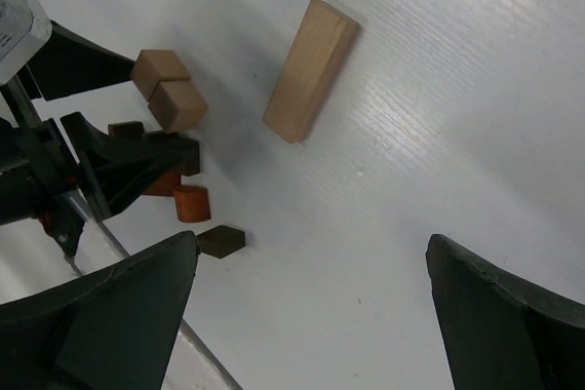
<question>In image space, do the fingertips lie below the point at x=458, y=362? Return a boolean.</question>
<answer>false</answer>
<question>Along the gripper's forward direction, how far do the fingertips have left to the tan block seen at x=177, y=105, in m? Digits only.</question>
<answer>0.167</answer>
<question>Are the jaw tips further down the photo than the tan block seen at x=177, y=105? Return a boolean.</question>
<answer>true</answer>
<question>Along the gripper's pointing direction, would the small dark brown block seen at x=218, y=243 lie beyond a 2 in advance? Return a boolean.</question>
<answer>true</answer>
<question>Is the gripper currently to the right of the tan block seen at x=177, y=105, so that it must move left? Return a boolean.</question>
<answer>true</answer>
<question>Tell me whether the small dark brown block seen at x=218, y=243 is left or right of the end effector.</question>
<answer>left</answer>
